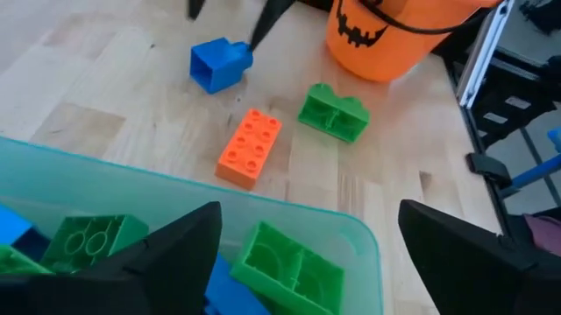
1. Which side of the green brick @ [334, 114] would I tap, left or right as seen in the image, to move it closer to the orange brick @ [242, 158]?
Right
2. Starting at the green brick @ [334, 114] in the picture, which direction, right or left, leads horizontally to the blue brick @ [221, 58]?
Left
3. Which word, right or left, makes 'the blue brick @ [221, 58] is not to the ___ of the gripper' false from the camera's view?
Left
